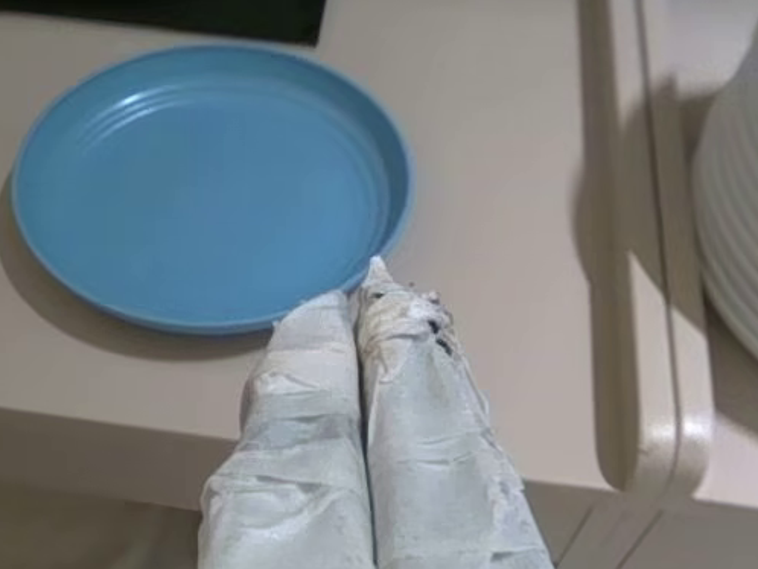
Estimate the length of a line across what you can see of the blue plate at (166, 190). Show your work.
True size ≈ 19.1 cm
Endpoints: (12, 190), (410, 190)
Apparent size = 410 - 12 = 398 px
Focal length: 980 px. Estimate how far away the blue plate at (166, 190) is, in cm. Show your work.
Depth = focal length × true size / apparent size = 980 × 19.1 / 398 = 47.0 cm
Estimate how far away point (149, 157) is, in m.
0.51
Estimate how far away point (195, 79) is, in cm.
52.3
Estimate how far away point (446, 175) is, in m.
0.50
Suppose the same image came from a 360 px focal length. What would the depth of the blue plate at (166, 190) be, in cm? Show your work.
Depth = focal length × true size / apparent size = 360 × 19.1 / 398 = 17.3 cm
